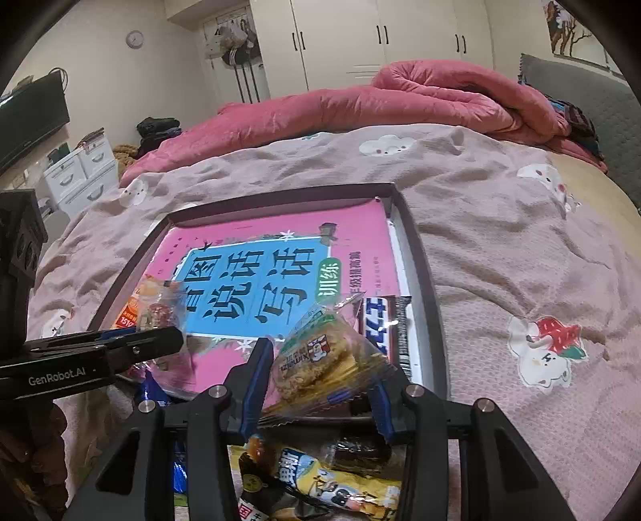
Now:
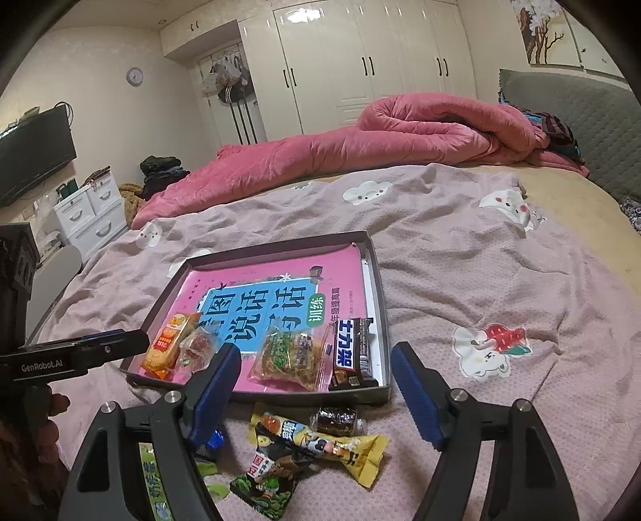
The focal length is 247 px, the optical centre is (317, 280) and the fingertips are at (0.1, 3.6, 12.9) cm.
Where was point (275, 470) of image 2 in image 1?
out of view
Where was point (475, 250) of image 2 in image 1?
[522, 223]
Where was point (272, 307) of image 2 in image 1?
[267, 273]
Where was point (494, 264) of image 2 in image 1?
[544, 243]
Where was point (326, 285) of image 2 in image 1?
[342, 247]
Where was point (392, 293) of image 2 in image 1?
[431, 263]
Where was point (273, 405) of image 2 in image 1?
[272, 425]
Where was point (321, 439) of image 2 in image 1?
[340, 489]
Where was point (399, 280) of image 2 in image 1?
[439, 247]
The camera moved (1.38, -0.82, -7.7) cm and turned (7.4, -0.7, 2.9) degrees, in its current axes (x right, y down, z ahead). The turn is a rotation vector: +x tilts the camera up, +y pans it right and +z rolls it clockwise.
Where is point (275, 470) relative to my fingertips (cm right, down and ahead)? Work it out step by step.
In image 1: out of view, so can't triangulate
Depth: about 13.1 cm
Right of the camera: about -2.9 cm
Down from the camera: about 13.2 cm
Offset = (right, down, depth) - fingertips = (-2.9, 13.2, 13.1) - (0.1, 3.6, 12.9) = (-3.0, 9.6, 0.2) cm
Between the fingers? no
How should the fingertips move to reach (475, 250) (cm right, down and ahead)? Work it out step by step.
In image 1: (522, 223)
Lens distortion: too large to triangulate
Depth: about 26.8 cm
Right of the camera: about 20.2 cm
Down from the camera: about -3.9 cm
Offset = (right, down, depth) - fingertips = (20.2, -3.9, 26.8) - (0.1, 3.6, 12.9) = (20.1, -7.5, 13.9) cm
Between the fingers? no
